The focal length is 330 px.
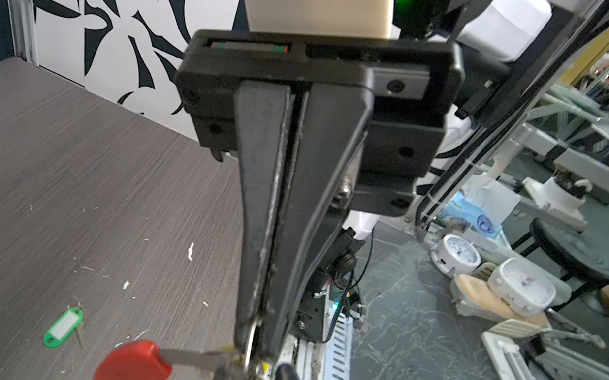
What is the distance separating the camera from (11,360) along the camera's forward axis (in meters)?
0.31

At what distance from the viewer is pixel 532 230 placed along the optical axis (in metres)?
1.54

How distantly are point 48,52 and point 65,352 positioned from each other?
712 millimetres

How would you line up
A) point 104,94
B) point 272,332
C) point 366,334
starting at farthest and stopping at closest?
point 104,94 > point 366,334 > point 272,332

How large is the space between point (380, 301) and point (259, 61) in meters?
0.56

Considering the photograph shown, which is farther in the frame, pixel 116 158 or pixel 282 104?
pixel 116 158

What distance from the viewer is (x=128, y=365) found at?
10.7cm

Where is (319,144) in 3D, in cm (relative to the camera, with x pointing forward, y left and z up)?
(10.4, -0.4, 1.3)

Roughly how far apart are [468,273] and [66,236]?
0.74 m

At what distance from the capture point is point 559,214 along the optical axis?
1.18m

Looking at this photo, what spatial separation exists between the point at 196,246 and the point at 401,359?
0.37m

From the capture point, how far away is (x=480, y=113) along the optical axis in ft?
1.41

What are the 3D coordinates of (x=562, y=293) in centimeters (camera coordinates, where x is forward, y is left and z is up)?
(71.0, -47.8, -18.6)

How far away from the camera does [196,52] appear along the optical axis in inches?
4.79

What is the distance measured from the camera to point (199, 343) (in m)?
0.42

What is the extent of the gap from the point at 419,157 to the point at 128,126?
68.6cm

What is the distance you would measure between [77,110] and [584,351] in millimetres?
1111

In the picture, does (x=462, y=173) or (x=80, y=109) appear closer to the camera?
(x=80, y=109)

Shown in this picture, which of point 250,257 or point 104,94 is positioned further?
point 104,94

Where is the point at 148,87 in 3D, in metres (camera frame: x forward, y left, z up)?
(0.744, 0.374, 0.229)

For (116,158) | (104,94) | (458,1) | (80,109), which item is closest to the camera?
(458,1)

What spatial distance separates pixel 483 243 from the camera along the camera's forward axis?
31.17 inches

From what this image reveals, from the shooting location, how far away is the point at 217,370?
88 mm
